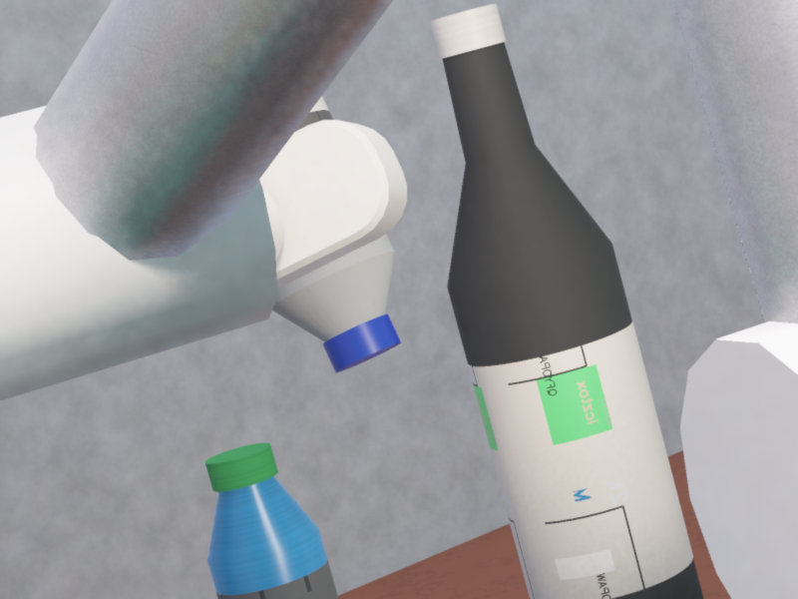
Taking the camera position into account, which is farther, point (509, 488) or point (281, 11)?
point (509, 488)

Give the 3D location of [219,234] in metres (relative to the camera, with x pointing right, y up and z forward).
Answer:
(-0.052, 0.019, 0.591)

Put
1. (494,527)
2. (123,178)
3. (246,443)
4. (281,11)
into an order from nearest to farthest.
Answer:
(281,11), (123,178), (246,443), (494,527)

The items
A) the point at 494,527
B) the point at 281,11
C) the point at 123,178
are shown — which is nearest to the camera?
the point at 281,11

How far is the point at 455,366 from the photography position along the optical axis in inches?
155.12

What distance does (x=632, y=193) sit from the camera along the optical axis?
4.19m

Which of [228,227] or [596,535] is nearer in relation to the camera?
[228,227]

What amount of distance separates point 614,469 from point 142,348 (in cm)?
32.3

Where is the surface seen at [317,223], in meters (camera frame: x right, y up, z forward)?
(-0.030, 0.028, 0.738)

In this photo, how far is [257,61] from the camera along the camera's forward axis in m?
0.53

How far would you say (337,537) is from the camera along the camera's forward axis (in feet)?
12.42

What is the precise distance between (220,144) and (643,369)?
38.7cm

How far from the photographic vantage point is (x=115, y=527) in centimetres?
355.3

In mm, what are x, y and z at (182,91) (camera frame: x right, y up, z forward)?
(-58, 55, 540)

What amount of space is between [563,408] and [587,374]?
0.059 feet

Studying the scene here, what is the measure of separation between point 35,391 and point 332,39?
3.03m

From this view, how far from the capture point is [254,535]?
2.879 feet

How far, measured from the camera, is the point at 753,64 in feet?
1.40

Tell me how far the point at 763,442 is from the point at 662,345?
3.81 metres

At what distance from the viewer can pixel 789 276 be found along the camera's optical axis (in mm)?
432

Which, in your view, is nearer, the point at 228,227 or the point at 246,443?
the point at 228,227

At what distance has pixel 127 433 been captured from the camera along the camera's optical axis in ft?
11.73

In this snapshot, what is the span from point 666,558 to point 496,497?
10.174 feet
